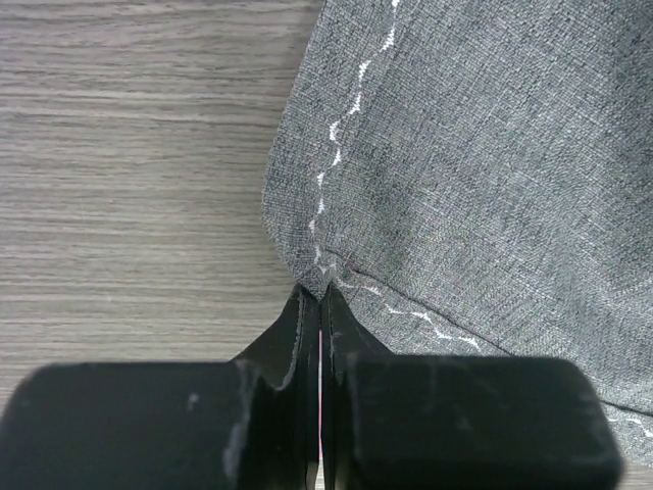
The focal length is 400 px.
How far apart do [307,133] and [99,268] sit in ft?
0.299

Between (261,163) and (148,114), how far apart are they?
0.129 feet

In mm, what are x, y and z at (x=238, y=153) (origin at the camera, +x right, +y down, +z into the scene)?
(-30, -31, 133)

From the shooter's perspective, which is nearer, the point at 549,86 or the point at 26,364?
the point at 549,86

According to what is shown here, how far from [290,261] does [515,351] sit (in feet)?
0.315

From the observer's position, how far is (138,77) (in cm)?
12.5

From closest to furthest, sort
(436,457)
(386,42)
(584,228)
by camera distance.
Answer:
(436,457)
(386,42)
(584,228)

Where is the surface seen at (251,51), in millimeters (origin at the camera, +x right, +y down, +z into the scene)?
(-23, -60, 123)

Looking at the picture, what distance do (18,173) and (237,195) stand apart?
74mm

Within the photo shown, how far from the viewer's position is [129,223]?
14.1cm

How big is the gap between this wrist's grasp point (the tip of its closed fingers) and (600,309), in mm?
108

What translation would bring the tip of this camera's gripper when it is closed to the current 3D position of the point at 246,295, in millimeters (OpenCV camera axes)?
(-27, 0, 1)

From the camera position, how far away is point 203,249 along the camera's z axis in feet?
0.473

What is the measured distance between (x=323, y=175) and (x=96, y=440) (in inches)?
4.38

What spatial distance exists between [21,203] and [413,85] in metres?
0.139

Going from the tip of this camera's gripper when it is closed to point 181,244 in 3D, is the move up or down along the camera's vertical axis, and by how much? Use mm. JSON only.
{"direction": "up", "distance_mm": 19}

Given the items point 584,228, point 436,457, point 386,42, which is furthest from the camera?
point 584,228

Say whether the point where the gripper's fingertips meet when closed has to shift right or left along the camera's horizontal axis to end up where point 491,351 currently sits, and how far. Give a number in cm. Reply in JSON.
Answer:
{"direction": "right", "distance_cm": 6.8}

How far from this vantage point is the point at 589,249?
144mm

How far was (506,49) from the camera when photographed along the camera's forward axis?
0.121 m

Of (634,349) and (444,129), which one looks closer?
(444,129)

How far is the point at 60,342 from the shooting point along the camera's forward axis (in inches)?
6.16

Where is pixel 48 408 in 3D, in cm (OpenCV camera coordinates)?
(-2.2, 1.3, 3.1)

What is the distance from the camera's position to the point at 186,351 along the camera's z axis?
15.9 cm

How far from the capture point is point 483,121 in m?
0.129

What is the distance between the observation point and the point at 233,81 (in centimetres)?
12.6

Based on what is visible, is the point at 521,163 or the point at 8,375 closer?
the point at 521,163
